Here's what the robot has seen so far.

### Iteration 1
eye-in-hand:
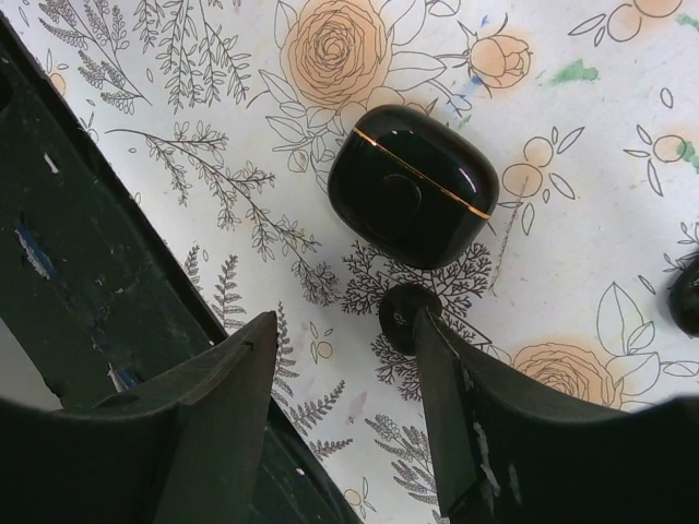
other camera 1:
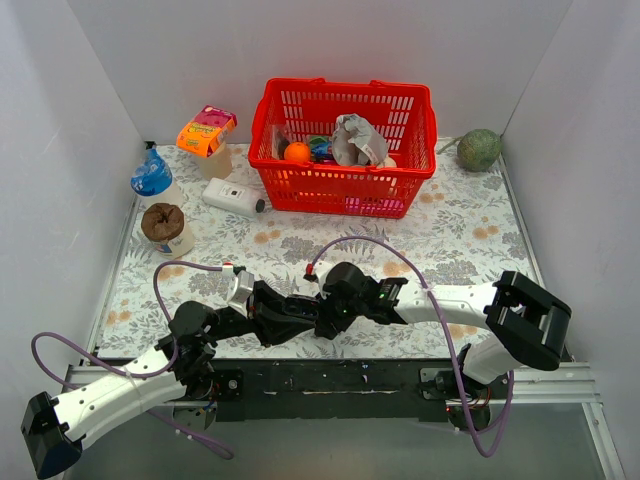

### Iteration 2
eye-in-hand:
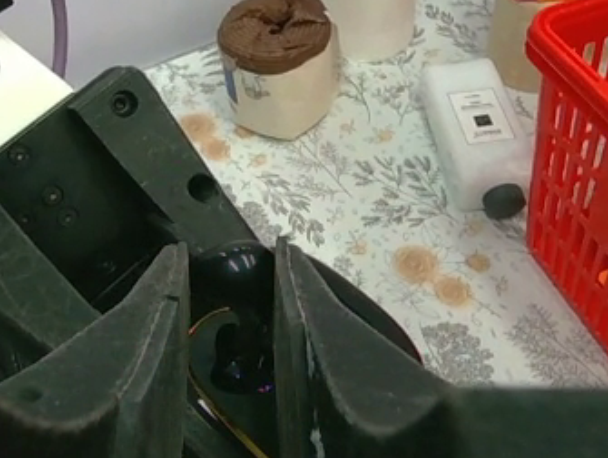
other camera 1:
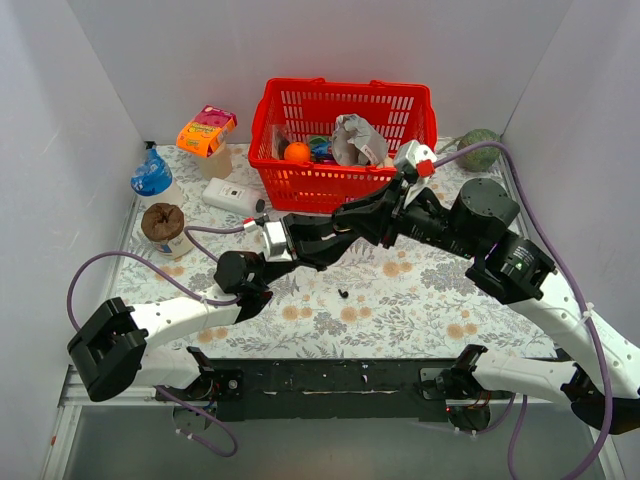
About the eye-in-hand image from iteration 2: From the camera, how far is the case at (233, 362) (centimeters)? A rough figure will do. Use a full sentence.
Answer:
The range from the camera to the case at (233, 362) is 16 centimetres.
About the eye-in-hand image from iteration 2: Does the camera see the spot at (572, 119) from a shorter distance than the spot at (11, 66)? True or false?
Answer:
false
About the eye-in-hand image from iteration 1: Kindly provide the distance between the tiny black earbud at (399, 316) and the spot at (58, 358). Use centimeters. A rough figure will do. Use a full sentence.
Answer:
From the tiny black earbud at (399, 316) to the spot at (58, 358) it is 20 centimetres.
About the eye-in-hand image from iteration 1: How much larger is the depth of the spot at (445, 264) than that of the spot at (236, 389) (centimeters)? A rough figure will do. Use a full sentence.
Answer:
Along the optical axis, the spot at (445, 264) is offset behind the spot at (236, 389) by 5 centimetres.
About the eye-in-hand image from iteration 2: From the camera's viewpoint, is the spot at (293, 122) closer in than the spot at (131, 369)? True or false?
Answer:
false
